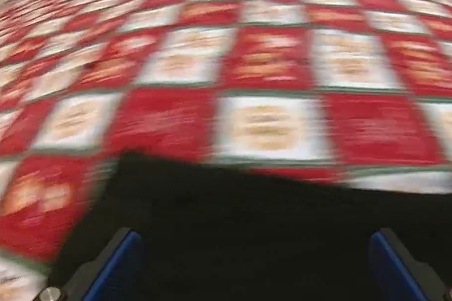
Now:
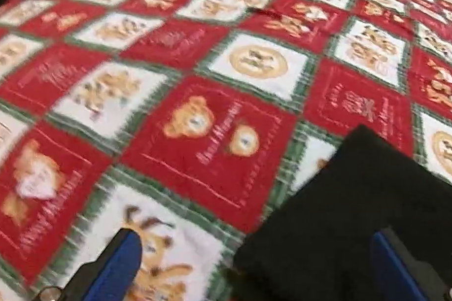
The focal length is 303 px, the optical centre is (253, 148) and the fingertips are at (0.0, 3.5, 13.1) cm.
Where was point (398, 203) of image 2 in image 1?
[147, 208]
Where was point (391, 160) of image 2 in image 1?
[149, 170]
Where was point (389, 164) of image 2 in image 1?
[146, 175]
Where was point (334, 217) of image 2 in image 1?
[95, 239]
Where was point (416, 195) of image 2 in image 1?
[170, 193]
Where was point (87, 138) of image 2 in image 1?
out of view
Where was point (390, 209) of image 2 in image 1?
[138, 216]
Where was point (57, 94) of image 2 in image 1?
out of view
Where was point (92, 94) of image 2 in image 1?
out of view
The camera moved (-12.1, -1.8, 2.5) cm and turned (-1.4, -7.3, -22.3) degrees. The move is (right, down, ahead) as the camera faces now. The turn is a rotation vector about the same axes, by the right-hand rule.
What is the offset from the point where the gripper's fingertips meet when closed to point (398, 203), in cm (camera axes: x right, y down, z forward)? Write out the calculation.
In image 1: (147, 208)
Lens distortion: too large to triangulate
Estimated depth ≈ 15.0 cm
Right of the camera ≈ 7.9 cm
Down from the camera ≈ 3.0 cm
From the fingertips = (right, down, depth) - fingertips = (7.9, 3.0, 15.0) - (0.0, 3.5, 13.1) = (7.9, -0.5, 1.9) cm
Between the fingers? no
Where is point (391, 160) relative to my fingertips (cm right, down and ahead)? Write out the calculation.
In image 1: (149, 170)
Lens distortion: too large to triangulate
Estimated depth ≈ 16.5 cm
Right of the camera ≈ 8.1 cm
Down from the camera ≈ 0.7 cm
From the fingertips = (right, down, depth) - fingertips = (8.1, 0.7, 16.5) - (0.0, 3.5, 13.1) = (8.1, -2.8, 3.4) cm
Between the fingers? no
